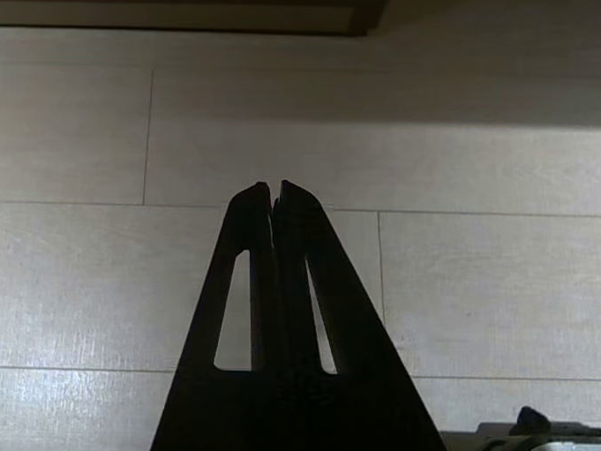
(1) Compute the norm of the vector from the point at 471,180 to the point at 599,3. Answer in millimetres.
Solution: Straight line: 338 millimetres.
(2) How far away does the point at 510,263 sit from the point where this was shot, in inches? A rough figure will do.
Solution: 29 inches, roughly.
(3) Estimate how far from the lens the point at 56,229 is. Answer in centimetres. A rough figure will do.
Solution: Roughly 66 centimetres from the viewpoint.
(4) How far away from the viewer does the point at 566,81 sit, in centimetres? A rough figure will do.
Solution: 81 centimetres from the camera.
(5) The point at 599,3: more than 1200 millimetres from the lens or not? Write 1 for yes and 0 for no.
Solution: 0
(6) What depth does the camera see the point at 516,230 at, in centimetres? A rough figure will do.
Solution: 74 centimetres, roughly.
